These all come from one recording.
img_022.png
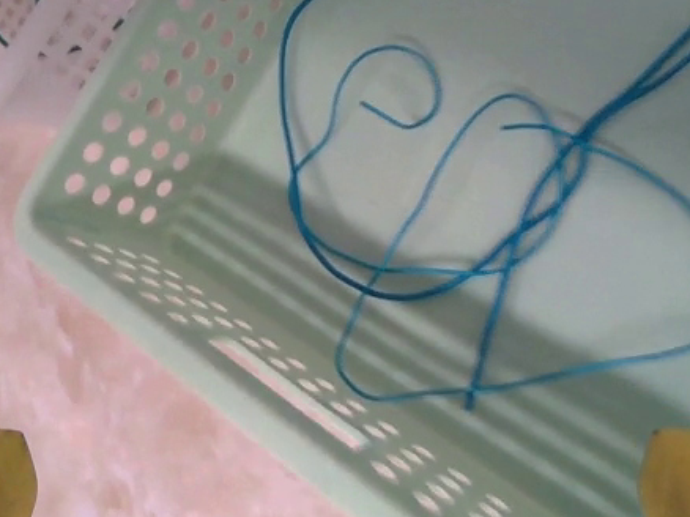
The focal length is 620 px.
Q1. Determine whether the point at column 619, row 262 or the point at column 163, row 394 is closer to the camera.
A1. The point at column 619, row 262

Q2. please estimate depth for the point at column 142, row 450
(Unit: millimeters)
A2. 291 mm

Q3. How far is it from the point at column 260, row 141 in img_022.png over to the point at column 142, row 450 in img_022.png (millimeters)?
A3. 156 mm

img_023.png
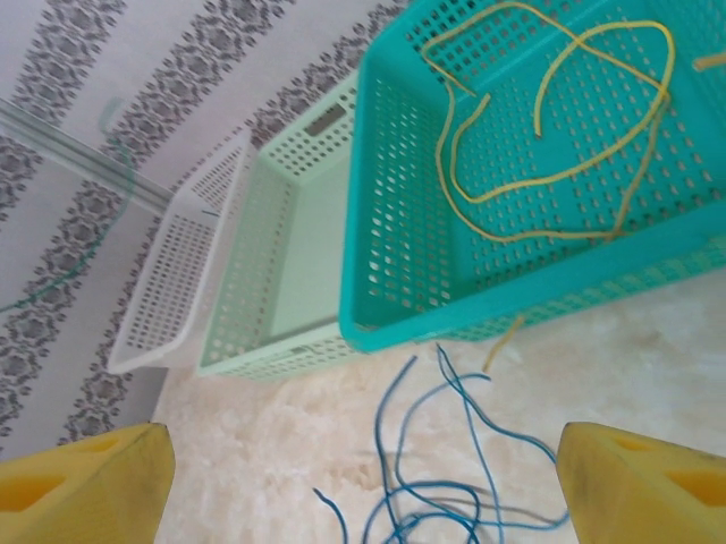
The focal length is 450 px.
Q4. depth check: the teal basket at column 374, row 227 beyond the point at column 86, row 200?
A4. No

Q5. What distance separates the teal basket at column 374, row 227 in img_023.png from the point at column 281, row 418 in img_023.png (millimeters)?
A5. 250 mm

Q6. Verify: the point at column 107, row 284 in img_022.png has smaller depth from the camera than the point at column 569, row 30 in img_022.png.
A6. Yes

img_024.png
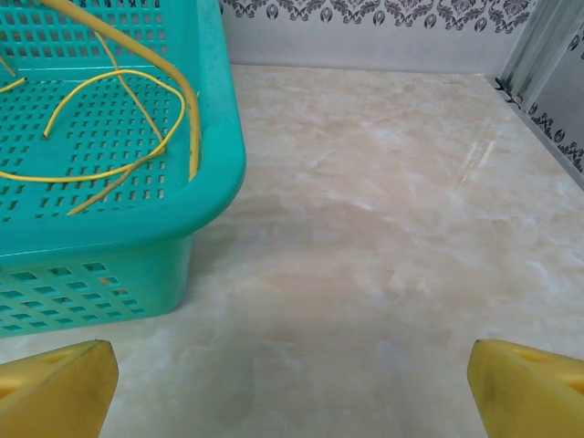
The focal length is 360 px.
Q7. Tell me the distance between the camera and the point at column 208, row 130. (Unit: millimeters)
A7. 125 mm

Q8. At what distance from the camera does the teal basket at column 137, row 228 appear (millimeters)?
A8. 93 mm

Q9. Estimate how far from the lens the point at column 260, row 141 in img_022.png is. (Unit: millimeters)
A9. 300 mm

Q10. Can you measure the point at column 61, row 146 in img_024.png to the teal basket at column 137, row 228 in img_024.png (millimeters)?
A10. 226 mm

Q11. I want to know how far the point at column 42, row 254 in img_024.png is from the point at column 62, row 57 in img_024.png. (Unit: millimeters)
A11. 339 mm

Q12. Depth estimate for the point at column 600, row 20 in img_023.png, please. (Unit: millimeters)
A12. 382 mm

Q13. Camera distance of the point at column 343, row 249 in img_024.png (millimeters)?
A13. 224 mm

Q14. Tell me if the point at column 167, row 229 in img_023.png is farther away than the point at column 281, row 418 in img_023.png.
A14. Yes

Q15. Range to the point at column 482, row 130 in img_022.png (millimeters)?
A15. 262 mm

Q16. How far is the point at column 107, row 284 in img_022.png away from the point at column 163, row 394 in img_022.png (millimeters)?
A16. 96 mm

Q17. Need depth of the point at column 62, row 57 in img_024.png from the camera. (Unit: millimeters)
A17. 336 mm

